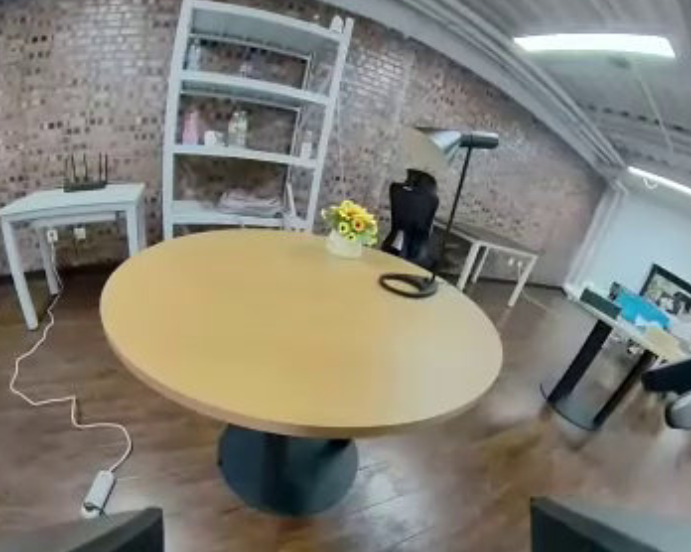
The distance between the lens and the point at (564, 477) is 124.4 cm.
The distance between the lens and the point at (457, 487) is 111.1 cm.
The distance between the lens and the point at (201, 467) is 98.2 cm.
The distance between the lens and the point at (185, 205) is 242.4 cm.
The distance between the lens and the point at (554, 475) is 125.0 cm.
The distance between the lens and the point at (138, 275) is 69.0 cm.
